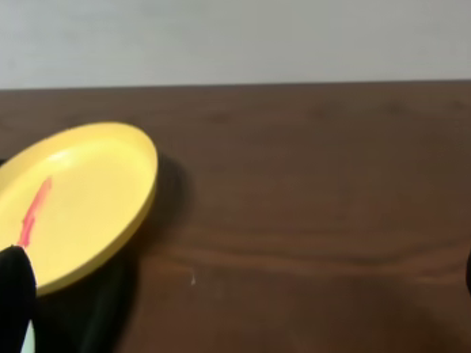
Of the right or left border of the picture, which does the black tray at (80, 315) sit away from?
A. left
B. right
B. right
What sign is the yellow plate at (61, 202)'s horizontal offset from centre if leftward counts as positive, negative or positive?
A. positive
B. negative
A. positive
